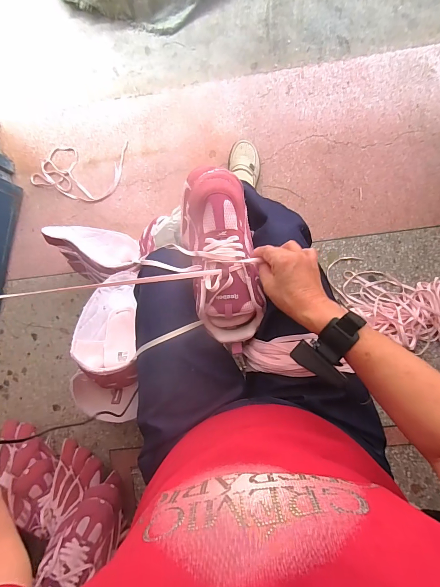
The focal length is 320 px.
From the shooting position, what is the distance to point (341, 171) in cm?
93.0

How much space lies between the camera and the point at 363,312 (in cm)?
88.1

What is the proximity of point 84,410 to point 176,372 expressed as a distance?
388mm

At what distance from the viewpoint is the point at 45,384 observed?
3.174 feet

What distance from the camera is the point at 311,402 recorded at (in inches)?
17.46

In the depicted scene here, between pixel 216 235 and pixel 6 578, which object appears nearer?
pixel 6 578

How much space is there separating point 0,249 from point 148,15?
0.91 meters

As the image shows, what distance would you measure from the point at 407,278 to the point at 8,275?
119.1cm

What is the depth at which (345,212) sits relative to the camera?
91.6 cm

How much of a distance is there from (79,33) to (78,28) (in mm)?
22

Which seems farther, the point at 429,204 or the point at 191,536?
the point at 429,204

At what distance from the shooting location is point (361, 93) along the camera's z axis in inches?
37.65

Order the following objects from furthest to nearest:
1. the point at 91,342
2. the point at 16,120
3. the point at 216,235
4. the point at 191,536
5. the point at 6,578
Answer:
the point at 16,120, the point at 91,342, the point at 216,235, the point at 6,578, the point at 191,536

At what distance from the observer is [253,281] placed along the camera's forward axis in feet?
1.55

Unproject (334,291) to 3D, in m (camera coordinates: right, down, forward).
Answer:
(0.328, -0.005, 0.903)

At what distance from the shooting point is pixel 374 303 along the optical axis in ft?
2.90

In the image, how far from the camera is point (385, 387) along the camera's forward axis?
1.061ft

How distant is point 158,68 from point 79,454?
47.15 inches

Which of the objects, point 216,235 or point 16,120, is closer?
point 216,235

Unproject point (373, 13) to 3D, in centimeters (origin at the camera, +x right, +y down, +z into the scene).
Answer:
(50.0, -91.3, 102.9)

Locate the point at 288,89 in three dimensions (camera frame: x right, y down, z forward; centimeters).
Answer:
(20.9, -62.1, 96.1)

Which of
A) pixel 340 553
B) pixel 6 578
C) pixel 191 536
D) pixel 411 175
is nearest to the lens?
pixel 340 553

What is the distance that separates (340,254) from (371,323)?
21.3 cm
